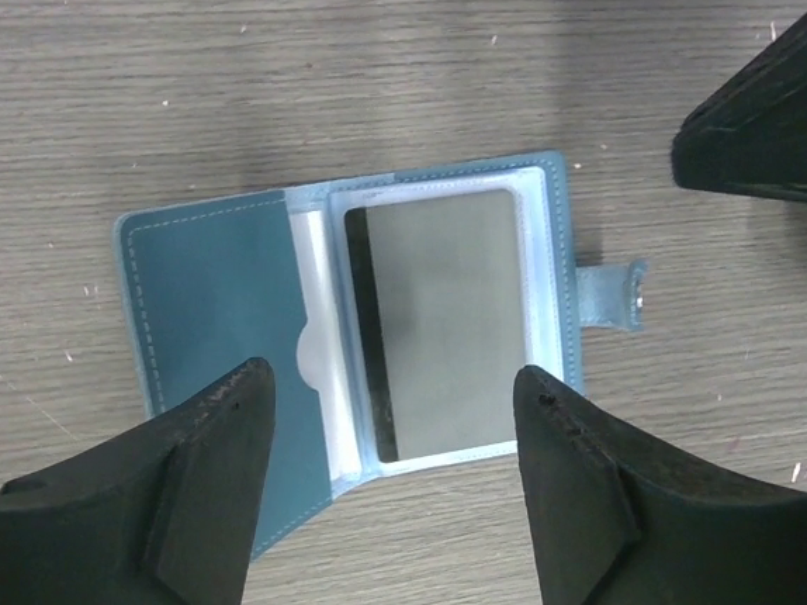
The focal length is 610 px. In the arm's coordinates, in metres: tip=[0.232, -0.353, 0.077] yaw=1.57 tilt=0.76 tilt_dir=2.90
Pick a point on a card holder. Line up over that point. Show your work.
Card holder: pixel (391, 282)
Going straight down, the gripper lands at: (361, 343)
Offset right in the picture ~ 0.009 m
Offset up in the picture ~ 0.019 m
Picture right, in the arm's axes = (cos(yaw), sin(yaw)) = (cos(1.57), sin(1.57)) = (0.001, 1.000)
Picture up, in the arm's axes = (-sin(yaw), cos(yaw)) = (-1.000, 0.001)
Move = offset right * picture right + offset up * picture up = 0.009 * (0.001, 1.000) + 0.019 * (-1.000, 0.001) = (-0.019, 0.009) m
Target = tip + move = (0.232, -0.353) + (-0.019, 0.009) = (0.213, -0.344) m
Distance to move = sqrt((-0.019)**2 + 0.009**2) = 0.021 m
Lined up to begin with (within 0.02 m)? 0.021 >= 0.02, so no
